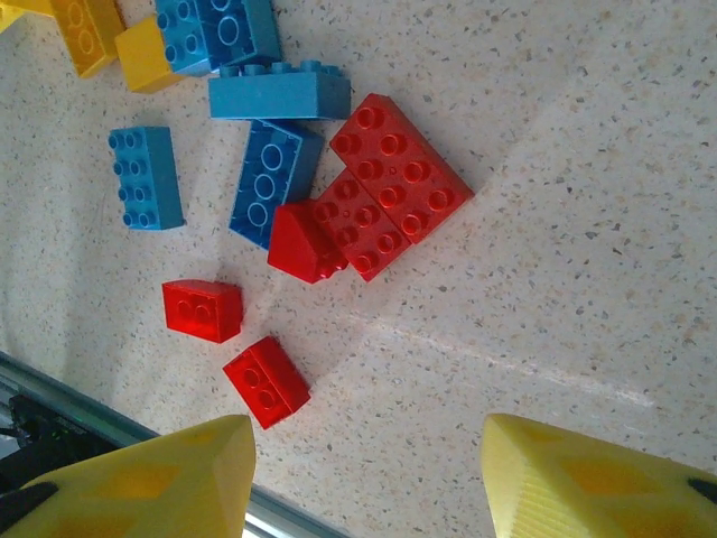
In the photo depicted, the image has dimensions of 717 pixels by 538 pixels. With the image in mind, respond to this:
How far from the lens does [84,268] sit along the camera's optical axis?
359 millimetres

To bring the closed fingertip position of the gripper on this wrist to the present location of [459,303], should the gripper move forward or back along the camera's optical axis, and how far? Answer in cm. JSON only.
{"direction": "forward", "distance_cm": 12.6}

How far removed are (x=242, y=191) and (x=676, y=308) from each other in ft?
0.683

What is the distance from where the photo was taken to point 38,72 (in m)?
0.320

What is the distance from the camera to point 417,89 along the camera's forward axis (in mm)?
201

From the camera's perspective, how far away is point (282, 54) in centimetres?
22.6

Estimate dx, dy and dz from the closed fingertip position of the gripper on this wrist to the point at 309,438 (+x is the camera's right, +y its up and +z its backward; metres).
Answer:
(-0.035, -0.075, -0.198)

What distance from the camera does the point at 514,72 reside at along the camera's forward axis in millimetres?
181

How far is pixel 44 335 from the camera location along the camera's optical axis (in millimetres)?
417

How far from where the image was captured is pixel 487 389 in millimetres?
224

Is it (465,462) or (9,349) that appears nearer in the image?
(465,462)

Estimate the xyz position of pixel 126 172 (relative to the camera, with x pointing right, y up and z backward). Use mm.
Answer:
(-147, 64, -273)

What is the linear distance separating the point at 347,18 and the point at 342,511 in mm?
296

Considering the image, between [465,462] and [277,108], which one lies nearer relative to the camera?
[277,108]

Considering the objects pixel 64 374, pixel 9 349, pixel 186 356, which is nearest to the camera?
pixel 186 356

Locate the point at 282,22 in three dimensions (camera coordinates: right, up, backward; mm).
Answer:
(-39, 128, -222)

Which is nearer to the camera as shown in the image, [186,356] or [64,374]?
[186,356]

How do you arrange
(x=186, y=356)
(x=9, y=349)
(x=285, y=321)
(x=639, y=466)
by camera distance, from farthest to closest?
1. (x=9, y=349)
2. (x=186, y=356)
3. (x=285, y=321)
4. (x=639, y=466)

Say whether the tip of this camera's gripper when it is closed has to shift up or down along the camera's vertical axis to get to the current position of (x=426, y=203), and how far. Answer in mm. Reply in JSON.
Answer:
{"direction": "up", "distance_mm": 66}

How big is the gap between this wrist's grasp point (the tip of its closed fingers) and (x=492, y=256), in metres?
0.135

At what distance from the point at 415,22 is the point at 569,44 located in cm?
6.6

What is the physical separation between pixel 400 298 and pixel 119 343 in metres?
0.261

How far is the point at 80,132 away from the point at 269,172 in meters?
0.183

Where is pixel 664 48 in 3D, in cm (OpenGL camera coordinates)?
(11.1, 8.2, -15.7)

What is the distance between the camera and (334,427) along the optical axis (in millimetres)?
278

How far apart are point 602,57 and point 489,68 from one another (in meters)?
0.043

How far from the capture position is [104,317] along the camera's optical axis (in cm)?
36.4
